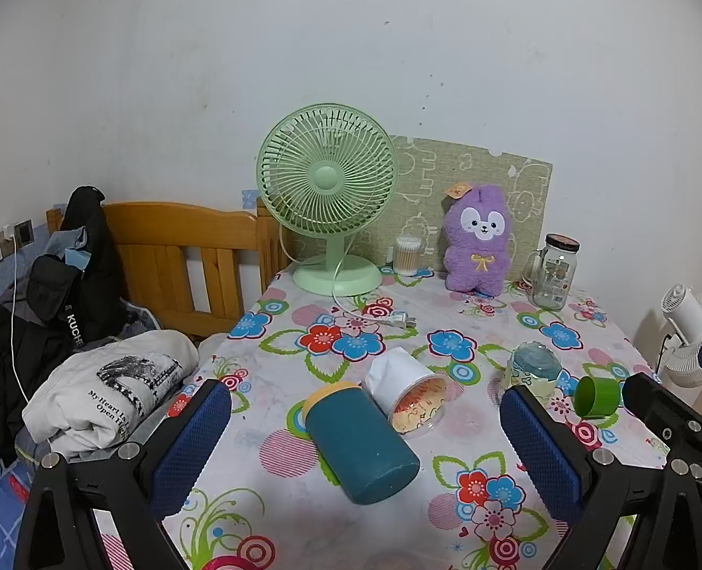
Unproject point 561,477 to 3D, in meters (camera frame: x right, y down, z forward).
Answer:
(0.054, 0.050, 0.060)

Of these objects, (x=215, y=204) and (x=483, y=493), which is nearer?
(x=483, y=493)

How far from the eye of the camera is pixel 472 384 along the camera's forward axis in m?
0.378

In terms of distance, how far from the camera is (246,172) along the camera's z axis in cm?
69.2

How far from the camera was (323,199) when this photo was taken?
1.571 ft

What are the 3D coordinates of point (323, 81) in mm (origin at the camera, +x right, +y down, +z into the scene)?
(-62, -431, 589)

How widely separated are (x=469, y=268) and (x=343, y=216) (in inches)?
10.61

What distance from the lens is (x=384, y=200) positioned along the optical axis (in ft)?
1.677

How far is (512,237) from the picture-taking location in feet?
2.189

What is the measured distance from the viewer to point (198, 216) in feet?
2.318

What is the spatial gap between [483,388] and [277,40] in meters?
0.771

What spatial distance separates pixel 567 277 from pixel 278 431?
0.574 metres

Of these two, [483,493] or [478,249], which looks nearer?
[483,493]

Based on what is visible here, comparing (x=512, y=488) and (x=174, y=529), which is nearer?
(x=174, y=529)

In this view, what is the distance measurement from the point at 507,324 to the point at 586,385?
0.213 meters

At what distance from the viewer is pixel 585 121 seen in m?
0.524

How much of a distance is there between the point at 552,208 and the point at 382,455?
664mm

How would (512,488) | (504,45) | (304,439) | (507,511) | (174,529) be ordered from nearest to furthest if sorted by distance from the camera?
(174,529) → (507,511) → (512,488) → (304,439) → (504,45)

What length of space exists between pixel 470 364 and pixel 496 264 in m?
0.261

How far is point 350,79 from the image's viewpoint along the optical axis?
0.581m

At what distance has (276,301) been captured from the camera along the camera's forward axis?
556 mm

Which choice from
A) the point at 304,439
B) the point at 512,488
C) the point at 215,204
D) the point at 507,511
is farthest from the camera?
the point at 215,204

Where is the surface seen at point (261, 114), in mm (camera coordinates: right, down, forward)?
(-201, -378, 632)
